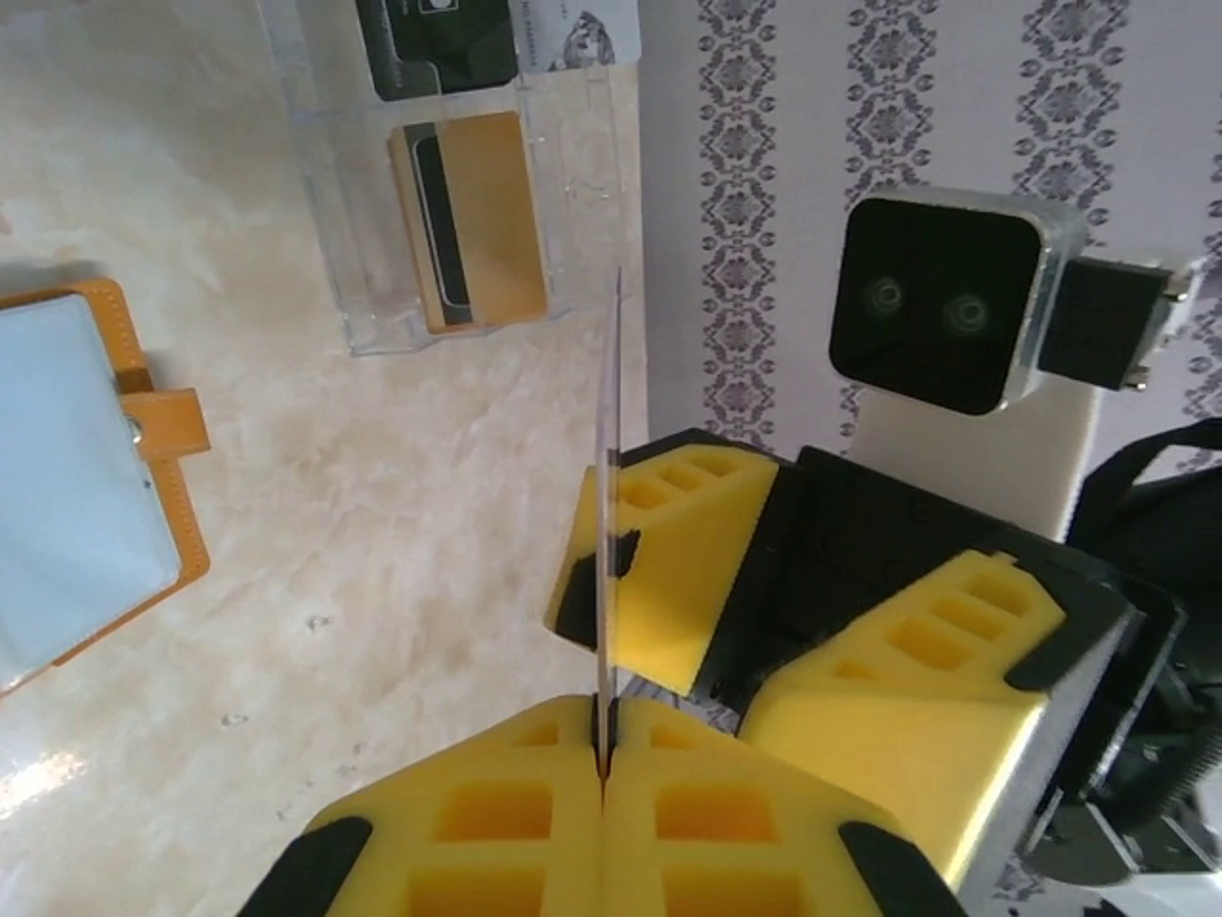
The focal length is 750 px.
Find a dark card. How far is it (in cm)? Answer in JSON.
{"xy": [434, 39], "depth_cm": 29.6}
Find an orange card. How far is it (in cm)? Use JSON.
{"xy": [495, 220], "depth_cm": 32.7}
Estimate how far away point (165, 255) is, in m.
0.250
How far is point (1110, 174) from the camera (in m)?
0.591
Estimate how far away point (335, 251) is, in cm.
32.2
